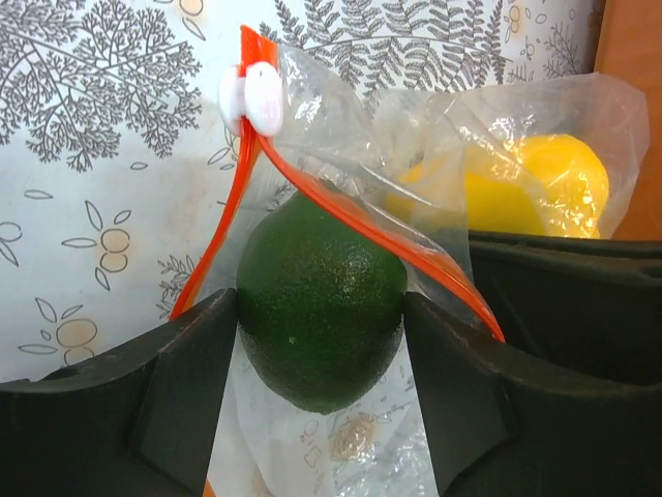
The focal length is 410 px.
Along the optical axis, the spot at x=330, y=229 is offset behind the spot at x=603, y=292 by 2.7 cm.
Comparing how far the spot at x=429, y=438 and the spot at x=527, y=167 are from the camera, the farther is the spot at x=527, y=167.
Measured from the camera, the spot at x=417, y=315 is 12.9 cm away.
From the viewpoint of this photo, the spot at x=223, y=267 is 17.0 cm away.
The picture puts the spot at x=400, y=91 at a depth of 19.6 cm.
